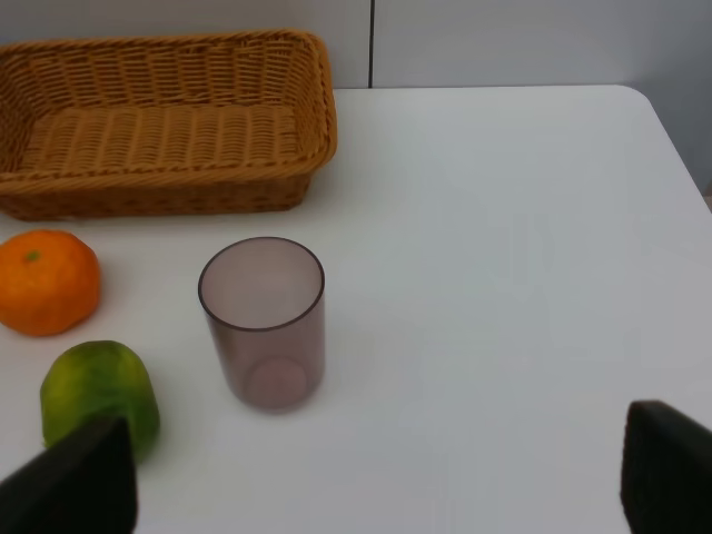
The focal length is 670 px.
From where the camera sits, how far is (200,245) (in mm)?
531

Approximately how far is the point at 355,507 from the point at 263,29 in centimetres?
45.7

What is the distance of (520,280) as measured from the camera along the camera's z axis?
1.662ft

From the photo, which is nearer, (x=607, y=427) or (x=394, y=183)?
(x=607, y=427)

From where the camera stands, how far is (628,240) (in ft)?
1.767

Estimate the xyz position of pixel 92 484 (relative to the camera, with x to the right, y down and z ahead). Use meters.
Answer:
(-0.039, 0.032, 0.102)

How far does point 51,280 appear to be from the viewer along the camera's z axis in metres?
0.432

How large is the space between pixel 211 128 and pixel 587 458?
1.440 feet

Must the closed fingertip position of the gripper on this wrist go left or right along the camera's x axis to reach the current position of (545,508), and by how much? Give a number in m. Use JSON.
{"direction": "right", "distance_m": 0.104}

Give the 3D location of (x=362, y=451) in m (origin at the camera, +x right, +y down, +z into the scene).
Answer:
(0.005, 0.109, 0.407)

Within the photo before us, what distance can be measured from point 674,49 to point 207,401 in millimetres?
569

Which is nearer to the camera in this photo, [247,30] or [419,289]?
[419,289]

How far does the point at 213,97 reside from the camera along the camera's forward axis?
657mm

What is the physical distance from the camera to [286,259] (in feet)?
1.286

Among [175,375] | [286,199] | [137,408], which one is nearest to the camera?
[137,408]

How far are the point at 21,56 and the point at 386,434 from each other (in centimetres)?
48.0

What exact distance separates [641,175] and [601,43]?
156 mm

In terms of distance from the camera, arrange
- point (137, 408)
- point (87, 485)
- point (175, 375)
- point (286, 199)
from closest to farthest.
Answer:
point (87, 485) → point (137, 408) → point (175, 375) → point (286, 199)

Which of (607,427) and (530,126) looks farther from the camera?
(530,126)

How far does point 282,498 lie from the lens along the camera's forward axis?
38.6cm

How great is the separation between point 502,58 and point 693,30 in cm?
18.5

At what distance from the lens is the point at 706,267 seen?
1.699 feet

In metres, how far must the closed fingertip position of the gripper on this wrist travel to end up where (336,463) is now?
0.294

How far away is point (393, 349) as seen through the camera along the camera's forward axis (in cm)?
46.0

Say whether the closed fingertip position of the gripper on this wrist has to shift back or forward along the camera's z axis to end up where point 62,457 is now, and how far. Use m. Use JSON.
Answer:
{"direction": "back", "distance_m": 0.021}

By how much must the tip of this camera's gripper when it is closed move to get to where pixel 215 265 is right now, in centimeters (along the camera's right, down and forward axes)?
(-8.3, -3.4, 26.0)

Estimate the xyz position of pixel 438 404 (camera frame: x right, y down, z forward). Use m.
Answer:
(0.055, 0.085, 0.430)
